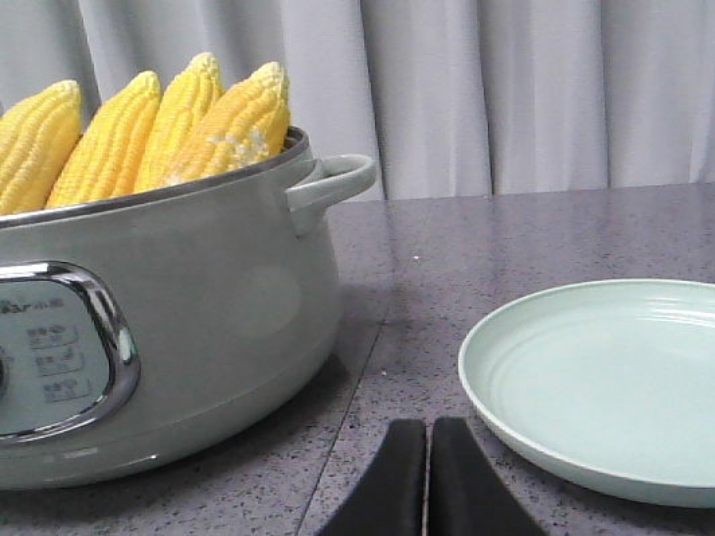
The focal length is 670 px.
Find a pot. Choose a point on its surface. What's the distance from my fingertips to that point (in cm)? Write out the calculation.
Where the fingertips would meet: pixel (429, 468), depth ≈ 12.0 cm
Pot: pixel (176, 337), depth ≈ 28.1 cm
Ahead = object depth − fingertip depth = 28.1 − 12.0 = 16.1 cm
Right of the fingertips ≈ -10.6 cm
Down from the fingertips ≈ -1.5 cm
Total distance = √(ahead² + right² + down²) = √(16.1² + (-10.6)² + (-1.5)²) = 19.3 cm
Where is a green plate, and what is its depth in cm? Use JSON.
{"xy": [665, 383], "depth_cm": 34.6}
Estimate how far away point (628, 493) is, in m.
0.257
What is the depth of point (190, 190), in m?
0.277
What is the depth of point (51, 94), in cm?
42.1
